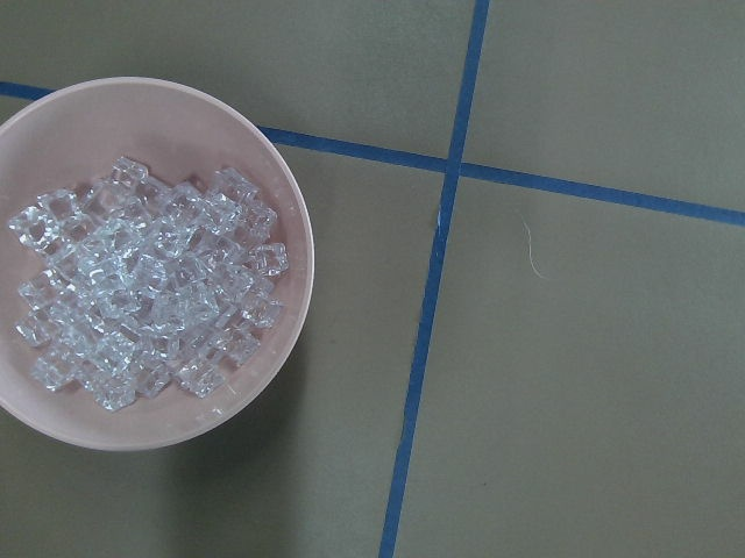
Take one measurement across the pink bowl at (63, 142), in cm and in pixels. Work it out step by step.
Actual span ≈ 19.9 cm
Opposite edges: (157, 79), (157, 446)
Span in pixels = 446 - 79 = 367 px
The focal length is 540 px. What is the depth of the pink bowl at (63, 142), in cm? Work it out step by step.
Depth = focal length × actual span / span in pixels = 540 × 19.9 / 367 = 29.3 cm
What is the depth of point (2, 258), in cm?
32.6
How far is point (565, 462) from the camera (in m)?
0.386
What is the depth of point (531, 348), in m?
0.388
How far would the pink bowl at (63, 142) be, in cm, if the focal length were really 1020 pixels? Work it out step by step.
Depth = focal length × actual span / span in pixels = 1020 × 19.9 / 367 = 55.3 cm
